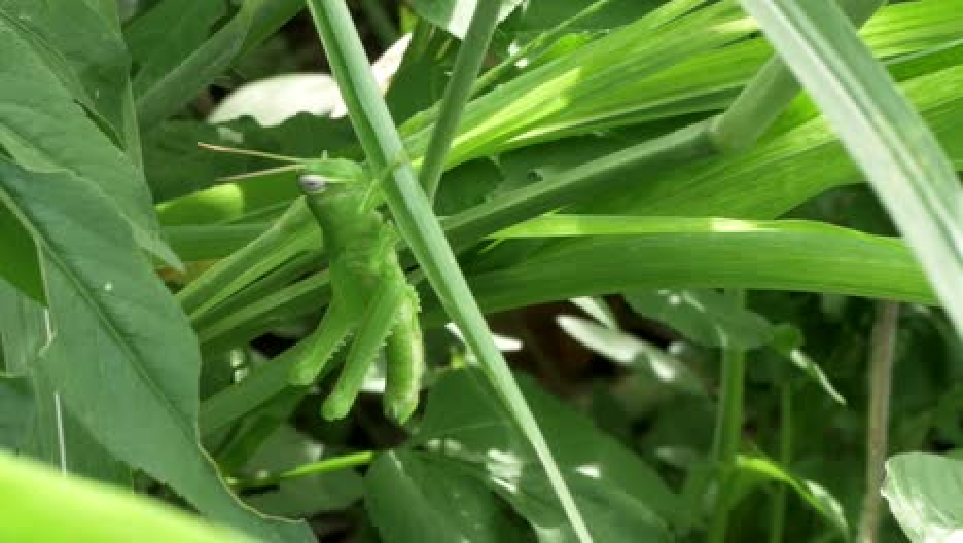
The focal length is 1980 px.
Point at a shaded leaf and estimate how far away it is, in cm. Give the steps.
Pixel: (632, 354)
Endpoints: (558, 317), (704, 389)
Size in the image = sqrt((704 - 558)**2 + (389 - 317)**2) = 163 px
Physical size ~ 2.9 cm
Distance = focal length * physical size / size in the image = 1980 * 2.9 / 163 = 35.2 cm
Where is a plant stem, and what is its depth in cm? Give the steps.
Pixel: (307, 469)
Endpoints: (231, 486), (373, 455)
Size in the image = sqrt((373 - 231)**2 + (486 - 455)**2) = 145 px
Physical size ~ 2.0 cm
Distance = focal length * physical size / size in the image = 1980 * 2.0 / 145 = 27.3 cm
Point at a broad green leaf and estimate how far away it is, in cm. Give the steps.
Pixel: (515, 461)
Endpoints: (429, 404), (673, 519)
Size in the image = sqrt((673 - 429)**2 + (519 - 404)**2) = 270 px
Physical size ~ 3.8 cm
Distance = focal length * physical size / size in the image = 1980 * 3.8 / 270 = 27.9 cm
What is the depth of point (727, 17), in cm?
21.8
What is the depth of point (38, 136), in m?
0.191
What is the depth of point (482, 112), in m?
0.220
